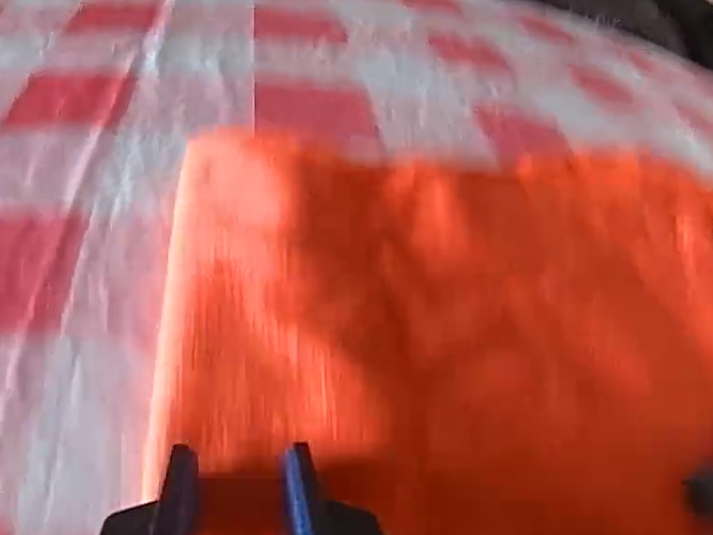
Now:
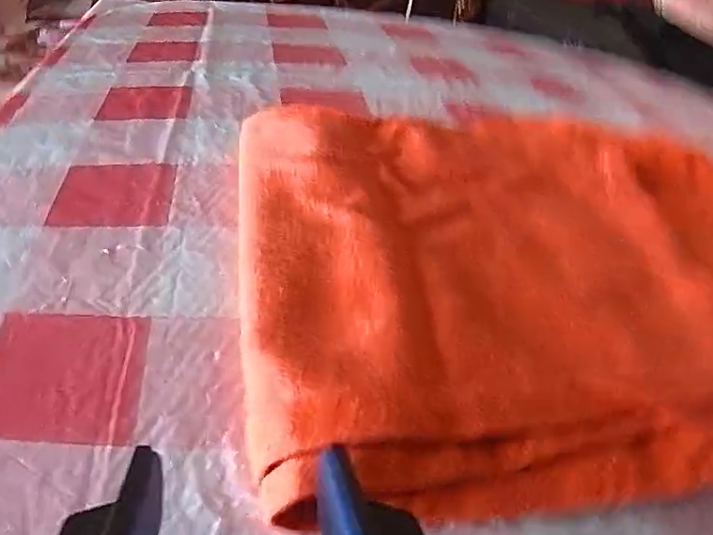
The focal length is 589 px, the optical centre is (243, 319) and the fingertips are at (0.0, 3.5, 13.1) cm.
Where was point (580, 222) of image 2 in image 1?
[652, 319]
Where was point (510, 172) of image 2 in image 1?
[572, 252]
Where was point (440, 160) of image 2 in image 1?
[474, 235]
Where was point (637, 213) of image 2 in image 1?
out of view
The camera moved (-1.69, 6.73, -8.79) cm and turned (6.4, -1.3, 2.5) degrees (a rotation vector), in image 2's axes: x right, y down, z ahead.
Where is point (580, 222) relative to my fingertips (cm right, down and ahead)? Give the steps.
Match in image 1: (652, 319)
Lens distortion: too large to triangulate
Depth ≈ 24.8 cm
Right of the camera ≈ 16.3 cm
Down from the camera ≈ -4.7 cm
From the fingertips = (right, down, depth) - fingertips = (16.3, -4.7, 24.8) - (0.0, 3.5, 13.1) = (16.3, -8.2, 11.7) cm
Between the fingers? no
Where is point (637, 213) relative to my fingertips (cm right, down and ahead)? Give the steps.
Match in image 1: out of view, so can't triangulate
Depth ≈ 25.1 cm
Right of the camera ≈ 20.4 cm
Down from the camera ≈ -5.5 cm
From the fingertips = (right, down, depth) - fingertips = (20.4, -5.5, 25.1) - (0.0, 3.5, 13.1) = (20.4, -9.0, 12.0) cm
Between the fingers? no
